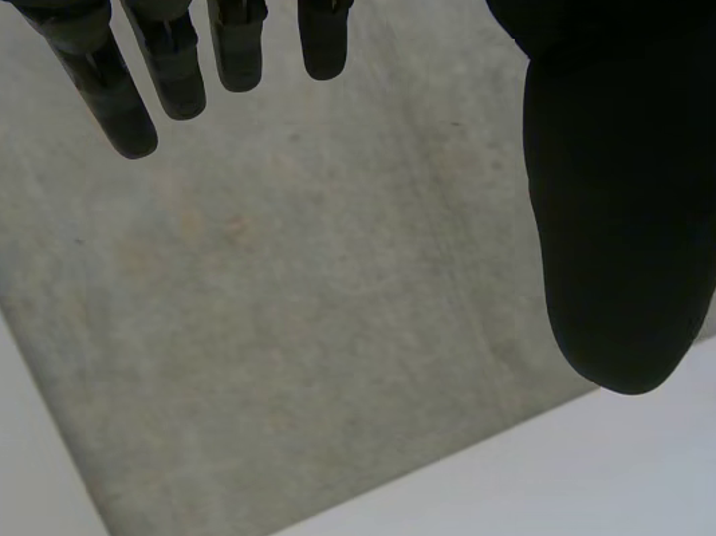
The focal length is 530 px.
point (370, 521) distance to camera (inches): 26.2
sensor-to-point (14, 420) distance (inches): 23.6
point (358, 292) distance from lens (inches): 28.2
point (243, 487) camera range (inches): 28.0
